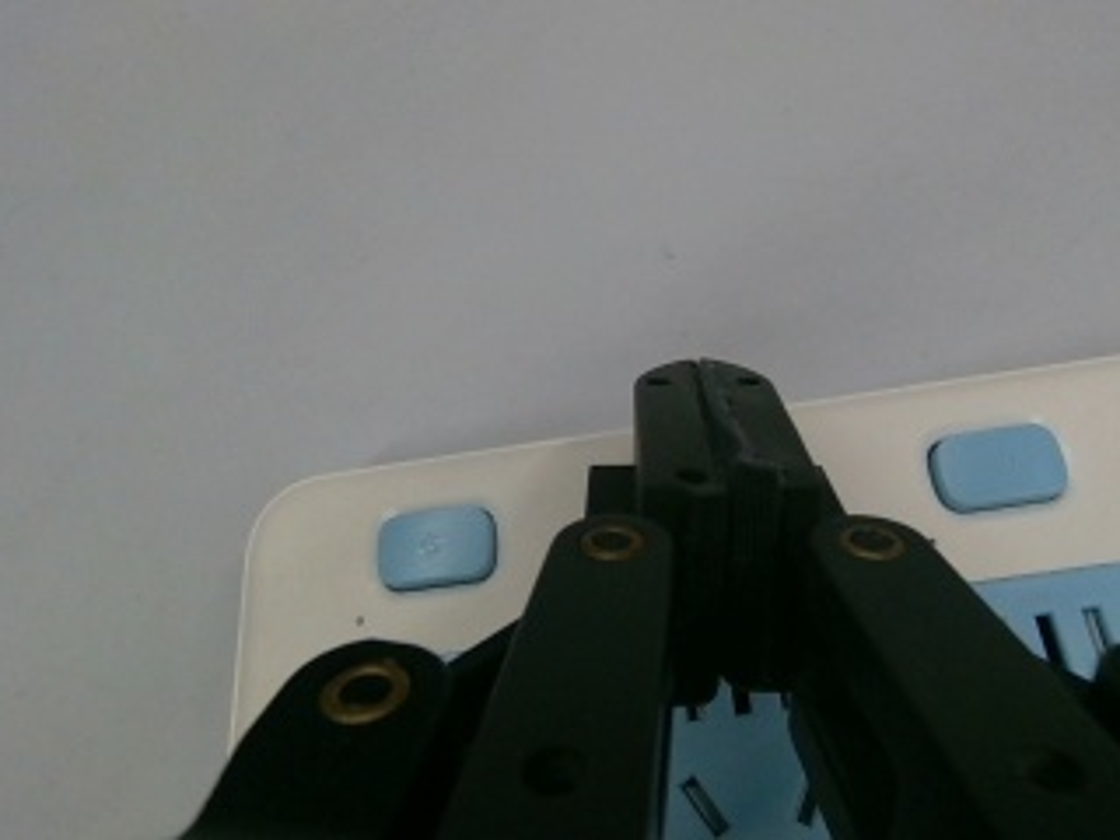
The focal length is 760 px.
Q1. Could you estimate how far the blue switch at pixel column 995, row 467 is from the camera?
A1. 11.0 cm

